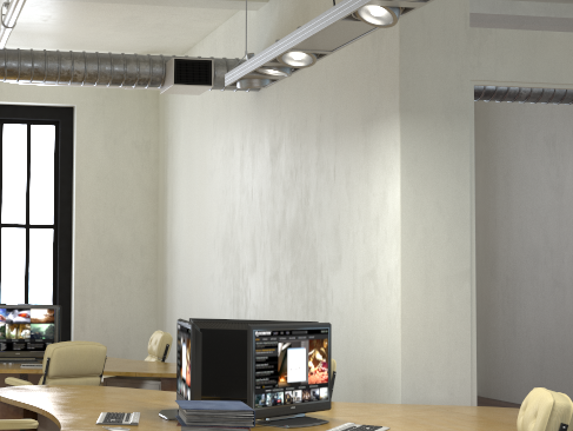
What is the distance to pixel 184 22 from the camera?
38.7 ft

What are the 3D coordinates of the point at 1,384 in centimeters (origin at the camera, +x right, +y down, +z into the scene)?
(-301, 182, 1087)

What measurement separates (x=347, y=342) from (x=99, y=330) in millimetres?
6103

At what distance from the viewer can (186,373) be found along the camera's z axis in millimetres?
5919

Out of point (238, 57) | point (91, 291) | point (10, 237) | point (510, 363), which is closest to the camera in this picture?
point (238, 57)

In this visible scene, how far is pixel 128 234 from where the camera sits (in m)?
14.2

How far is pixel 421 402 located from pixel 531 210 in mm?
7433

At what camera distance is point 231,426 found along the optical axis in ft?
14.8

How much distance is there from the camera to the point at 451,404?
7952 millimetres

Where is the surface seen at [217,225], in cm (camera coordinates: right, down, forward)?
(-77, 11, 1188)

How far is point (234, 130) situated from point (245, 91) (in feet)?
2.41

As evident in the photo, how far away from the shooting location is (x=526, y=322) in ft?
48.7

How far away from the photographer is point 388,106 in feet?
26.6

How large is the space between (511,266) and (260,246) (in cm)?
567

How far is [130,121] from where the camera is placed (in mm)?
14303

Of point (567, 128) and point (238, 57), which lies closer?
point (238, 57)

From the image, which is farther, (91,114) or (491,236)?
(491,236)

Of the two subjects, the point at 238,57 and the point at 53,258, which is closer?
the point at 238,57

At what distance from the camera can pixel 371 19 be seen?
18.5 ft

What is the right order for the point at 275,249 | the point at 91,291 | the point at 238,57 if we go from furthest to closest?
the point at 91,291, the point at 238,57, the point at 275,249

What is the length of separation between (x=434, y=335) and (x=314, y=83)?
8.58ft

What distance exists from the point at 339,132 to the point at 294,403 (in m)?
3.43

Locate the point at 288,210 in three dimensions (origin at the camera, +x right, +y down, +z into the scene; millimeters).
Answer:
(10, -48, 9891)
